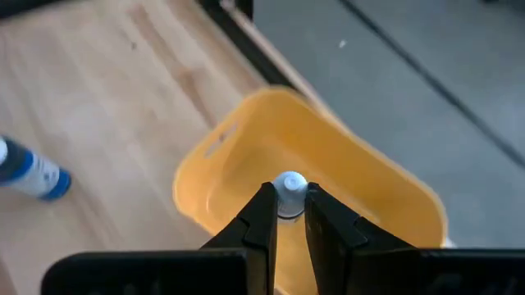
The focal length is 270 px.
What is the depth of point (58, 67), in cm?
32.2
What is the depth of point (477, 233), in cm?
119.5
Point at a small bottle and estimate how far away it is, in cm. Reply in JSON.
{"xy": [289, 190], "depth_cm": 10.0}
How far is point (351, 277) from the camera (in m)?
0.059
